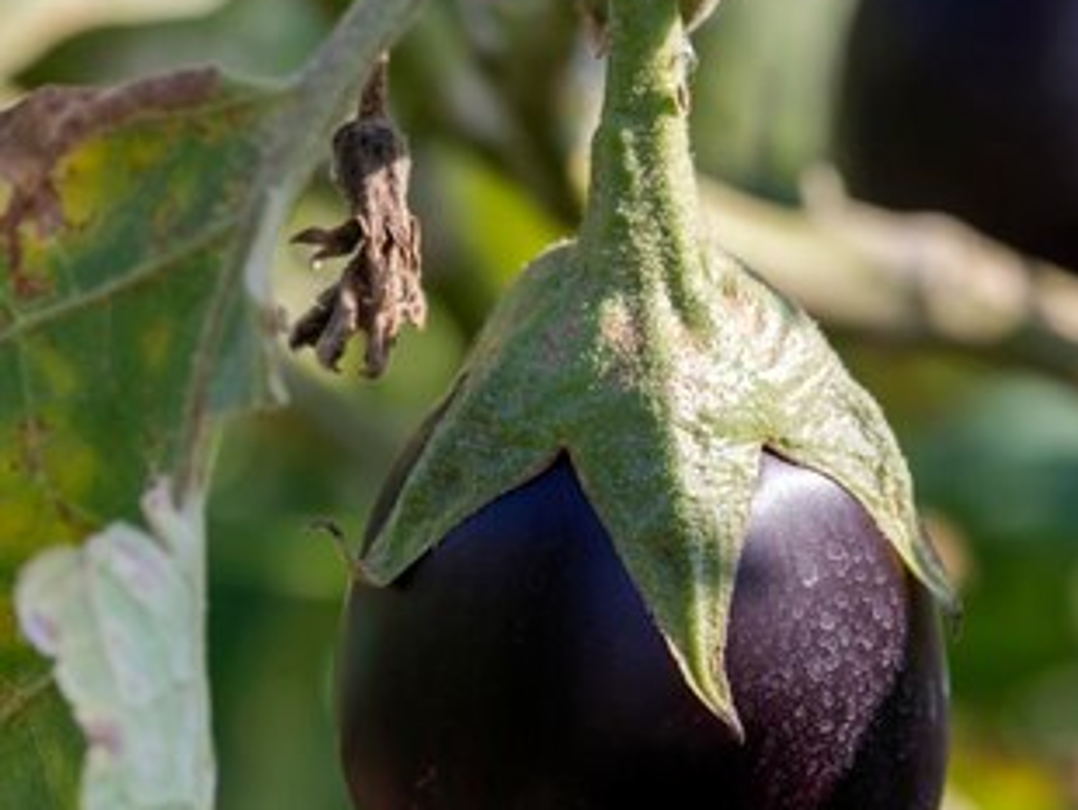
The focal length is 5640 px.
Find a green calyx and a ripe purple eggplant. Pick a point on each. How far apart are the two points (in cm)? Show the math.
Green calyx: pixel (648, 359), depth ≈ 75.0 cm
Ripe purple eggplant: pixel (638, 766), depth ≈ 74.5 cm
Offset in the image plane ≈ 5.4 cm
Depth offset = 75.0 - 74.5 = 0.5 cm
Distance = √(offset in the image plane² + depth offset²) = √(5.4² + 0.5²) = 5.4 cm
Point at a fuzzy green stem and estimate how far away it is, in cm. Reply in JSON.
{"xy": [648, 116], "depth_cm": 73.8}
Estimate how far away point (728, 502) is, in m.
0.748
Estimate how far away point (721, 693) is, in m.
0.745
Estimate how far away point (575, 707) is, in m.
0.744
